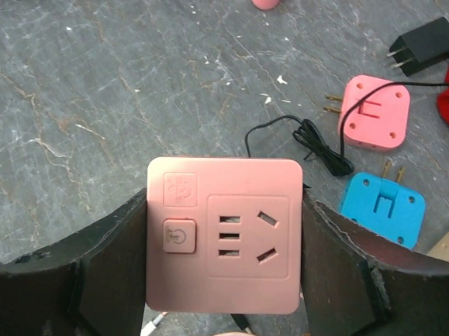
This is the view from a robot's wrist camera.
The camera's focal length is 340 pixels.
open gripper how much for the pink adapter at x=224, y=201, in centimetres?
Maybe 5.6cm.
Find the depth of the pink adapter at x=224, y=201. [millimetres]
Close to 125mm.
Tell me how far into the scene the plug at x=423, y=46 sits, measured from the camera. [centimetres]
It's roughly 30.4cm from the lens.
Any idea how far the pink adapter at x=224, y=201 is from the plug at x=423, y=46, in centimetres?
Best guess: 28.0cm.
